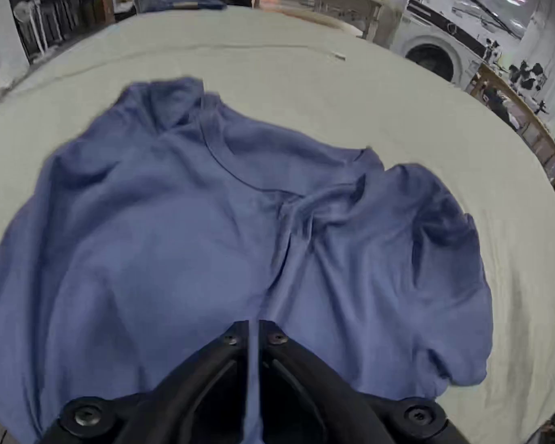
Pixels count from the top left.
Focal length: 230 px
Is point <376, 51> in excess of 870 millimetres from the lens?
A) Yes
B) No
B)
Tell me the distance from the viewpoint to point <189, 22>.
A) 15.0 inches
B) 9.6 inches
A)
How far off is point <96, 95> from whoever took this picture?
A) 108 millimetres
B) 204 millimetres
B)
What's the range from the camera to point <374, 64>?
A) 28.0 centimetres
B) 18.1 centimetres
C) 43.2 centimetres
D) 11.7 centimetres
C)
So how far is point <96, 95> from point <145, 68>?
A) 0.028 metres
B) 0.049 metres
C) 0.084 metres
C)
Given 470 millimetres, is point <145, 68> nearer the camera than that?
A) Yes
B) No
A)
